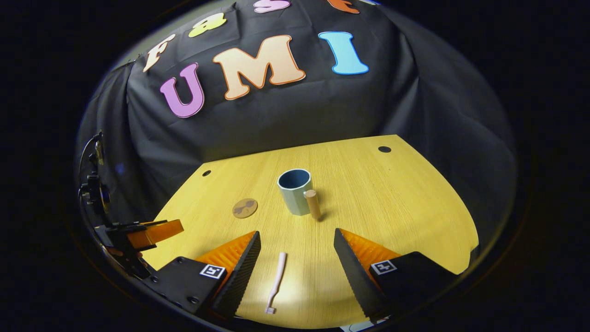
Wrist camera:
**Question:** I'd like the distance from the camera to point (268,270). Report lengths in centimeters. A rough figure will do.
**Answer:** 23 cm

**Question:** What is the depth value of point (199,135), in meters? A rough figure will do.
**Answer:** 0.63 m

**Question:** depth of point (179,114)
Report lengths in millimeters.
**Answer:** 518 mm

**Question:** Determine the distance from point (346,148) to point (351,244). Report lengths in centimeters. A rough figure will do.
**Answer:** 53 cm

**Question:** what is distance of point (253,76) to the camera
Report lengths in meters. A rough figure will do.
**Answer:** 0.47 m

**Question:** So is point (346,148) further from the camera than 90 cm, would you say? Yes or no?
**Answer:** no

